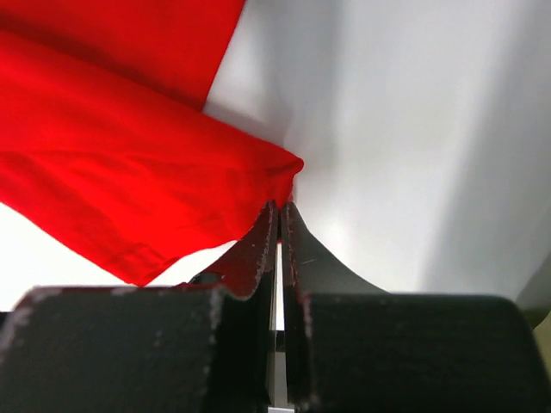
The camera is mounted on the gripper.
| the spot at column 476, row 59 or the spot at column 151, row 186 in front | the spot at column 476, row 59 |
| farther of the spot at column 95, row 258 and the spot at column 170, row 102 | the spot at column 95, row 258 |
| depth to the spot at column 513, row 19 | 117 millimeters |
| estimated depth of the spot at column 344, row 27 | 125 millimeters |
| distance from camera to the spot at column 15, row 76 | 139 millimeters |
